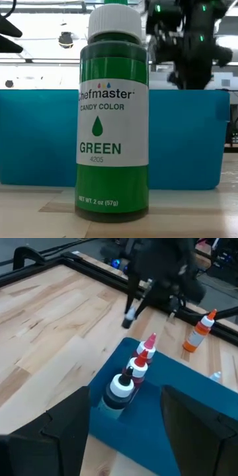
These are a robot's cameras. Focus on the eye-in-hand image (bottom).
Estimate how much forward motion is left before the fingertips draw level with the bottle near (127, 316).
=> In the gripper's forward direction, the gap from the tips to the bottle near (127, 316) measures 310 millimetres.
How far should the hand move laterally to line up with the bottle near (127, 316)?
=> The lateral move that lines the hand up with the bottle near (127, 316) is 26 millimetres to the right.
